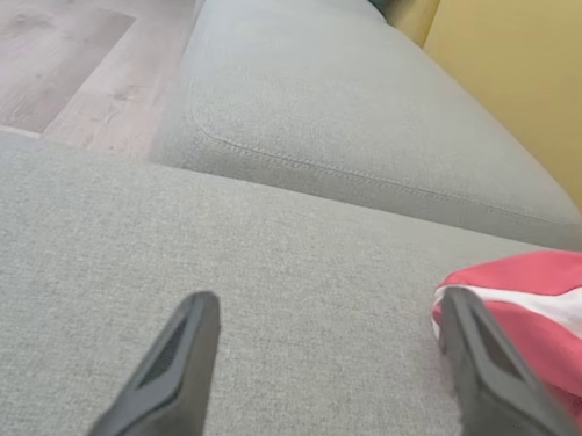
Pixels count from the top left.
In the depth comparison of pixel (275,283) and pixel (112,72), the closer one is pixel (275,283).
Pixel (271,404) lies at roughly 9.7 inches from the camera.
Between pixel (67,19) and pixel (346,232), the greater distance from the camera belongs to pixel (67,19).
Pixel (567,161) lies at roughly 33.6 inches from the camera.
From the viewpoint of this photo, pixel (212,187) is 17.3 inches away.
